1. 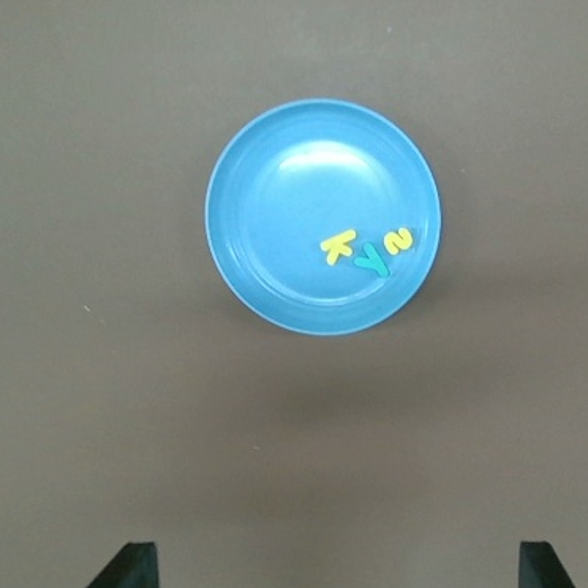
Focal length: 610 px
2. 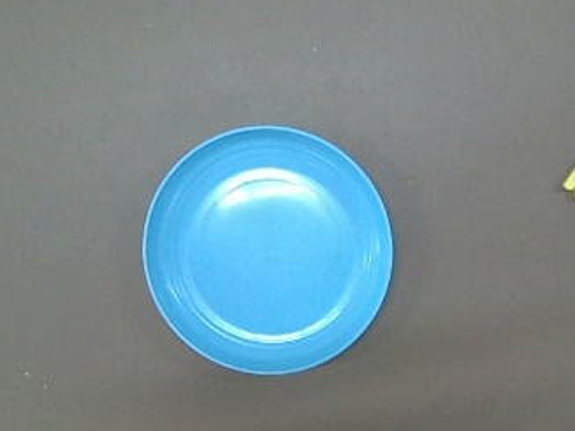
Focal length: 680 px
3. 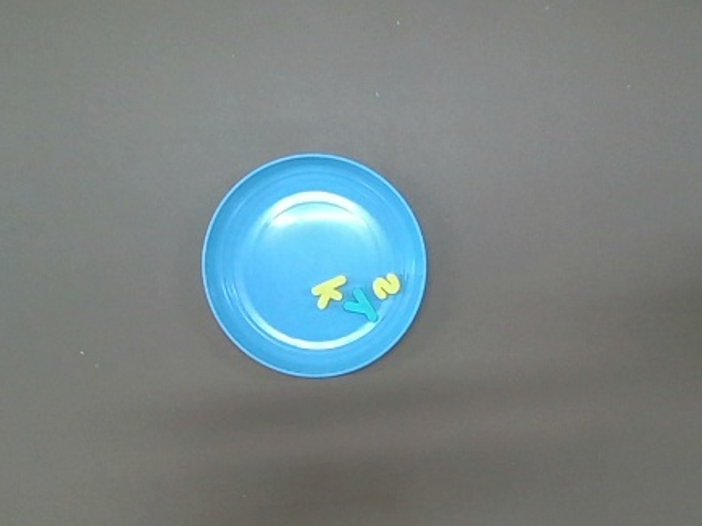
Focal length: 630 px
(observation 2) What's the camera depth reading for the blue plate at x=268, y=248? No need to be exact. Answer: 56 cm
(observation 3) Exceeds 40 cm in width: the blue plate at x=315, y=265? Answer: no
